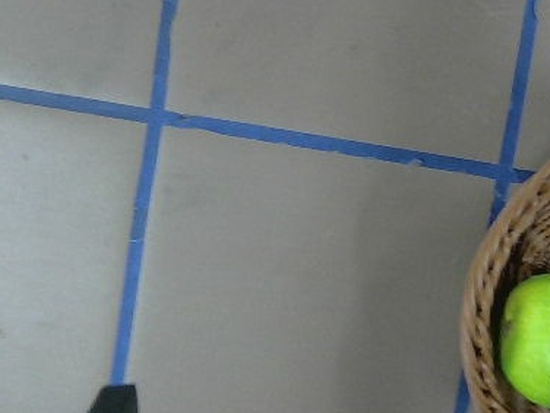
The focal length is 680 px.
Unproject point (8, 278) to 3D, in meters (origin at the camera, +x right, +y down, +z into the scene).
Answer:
(-0.180, 0.048, 0.469)

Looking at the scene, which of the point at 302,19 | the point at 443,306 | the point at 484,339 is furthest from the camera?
the point at 443,306

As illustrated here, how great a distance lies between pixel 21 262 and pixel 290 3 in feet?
0.821

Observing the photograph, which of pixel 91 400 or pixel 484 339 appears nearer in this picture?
pixel 484 339

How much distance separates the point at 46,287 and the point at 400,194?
0.247 m

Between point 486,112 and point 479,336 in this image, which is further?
point 486,112

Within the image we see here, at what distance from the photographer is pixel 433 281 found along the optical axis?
0.468m

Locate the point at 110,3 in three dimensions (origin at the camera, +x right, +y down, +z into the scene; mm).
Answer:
(-108, -133, 439)

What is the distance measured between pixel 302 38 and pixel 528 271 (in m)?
0.215

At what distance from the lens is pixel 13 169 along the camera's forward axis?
457 millimetres

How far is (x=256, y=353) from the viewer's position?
47.7 cm

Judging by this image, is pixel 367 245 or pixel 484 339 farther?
pixel 367 245

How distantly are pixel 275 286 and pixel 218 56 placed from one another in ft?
0.523

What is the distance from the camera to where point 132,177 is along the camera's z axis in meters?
0.457

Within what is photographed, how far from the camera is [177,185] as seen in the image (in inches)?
18.03

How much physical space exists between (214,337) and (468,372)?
0.170m

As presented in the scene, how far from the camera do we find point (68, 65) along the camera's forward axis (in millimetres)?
446

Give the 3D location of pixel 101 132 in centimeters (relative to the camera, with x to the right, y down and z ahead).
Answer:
(-11.5, -4.9, 45.3)

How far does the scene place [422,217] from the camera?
1.513ft

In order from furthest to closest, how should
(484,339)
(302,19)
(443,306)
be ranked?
(443,306) > (302,19) > (484,339)

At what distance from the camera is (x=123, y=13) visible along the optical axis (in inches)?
17.33

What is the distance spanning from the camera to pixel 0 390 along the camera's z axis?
1.578 feet

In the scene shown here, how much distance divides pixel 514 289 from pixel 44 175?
32.0 centimetres
